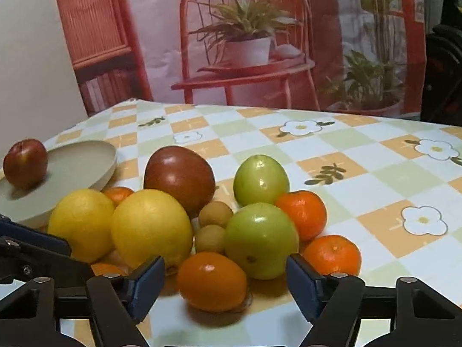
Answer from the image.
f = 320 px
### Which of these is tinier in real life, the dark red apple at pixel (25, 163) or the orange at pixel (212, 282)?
orange

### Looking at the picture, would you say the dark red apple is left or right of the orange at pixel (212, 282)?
left

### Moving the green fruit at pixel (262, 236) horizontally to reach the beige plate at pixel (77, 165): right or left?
left

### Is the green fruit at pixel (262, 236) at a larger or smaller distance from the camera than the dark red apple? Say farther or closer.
closer

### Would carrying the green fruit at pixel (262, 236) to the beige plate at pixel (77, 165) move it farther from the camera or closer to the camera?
farther

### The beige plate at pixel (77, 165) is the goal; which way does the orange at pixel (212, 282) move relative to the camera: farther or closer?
farther

